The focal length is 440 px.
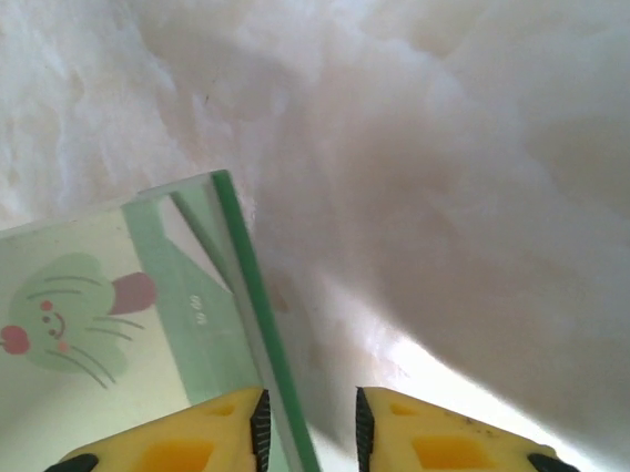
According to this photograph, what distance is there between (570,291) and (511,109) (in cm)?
3.8

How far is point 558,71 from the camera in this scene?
81 mm

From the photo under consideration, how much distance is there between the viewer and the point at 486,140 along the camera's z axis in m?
0.090

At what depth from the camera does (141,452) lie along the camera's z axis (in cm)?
6.6

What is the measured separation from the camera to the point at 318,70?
0.110m

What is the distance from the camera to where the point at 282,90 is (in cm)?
11.7

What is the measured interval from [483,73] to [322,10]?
0.141ft

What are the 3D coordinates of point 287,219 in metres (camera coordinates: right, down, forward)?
(-0.008, -0.004, 0.123)

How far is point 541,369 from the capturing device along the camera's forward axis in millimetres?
91

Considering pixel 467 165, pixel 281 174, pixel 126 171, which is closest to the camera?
pixel 467 165

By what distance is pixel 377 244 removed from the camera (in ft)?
0.354

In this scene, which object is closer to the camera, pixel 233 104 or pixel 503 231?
pixel 503 231

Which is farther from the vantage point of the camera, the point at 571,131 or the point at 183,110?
the point at 183,110

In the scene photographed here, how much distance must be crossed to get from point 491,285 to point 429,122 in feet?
0.124

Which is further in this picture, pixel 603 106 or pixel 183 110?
pixel 183 110

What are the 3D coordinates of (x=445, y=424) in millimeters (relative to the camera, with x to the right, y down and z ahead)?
(22, 31, 72)

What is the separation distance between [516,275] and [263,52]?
0.279 ft

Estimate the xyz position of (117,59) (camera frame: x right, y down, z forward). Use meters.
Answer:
(-0.071, -0.063, 0.155)

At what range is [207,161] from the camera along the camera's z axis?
0.137 meters

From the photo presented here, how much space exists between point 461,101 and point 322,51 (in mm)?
38

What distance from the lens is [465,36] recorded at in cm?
8.9

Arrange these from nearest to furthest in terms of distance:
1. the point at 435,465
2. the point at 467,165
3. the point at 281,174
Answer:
1. the point at 435,465
2. the point at 467,165
3. the point at 281,174
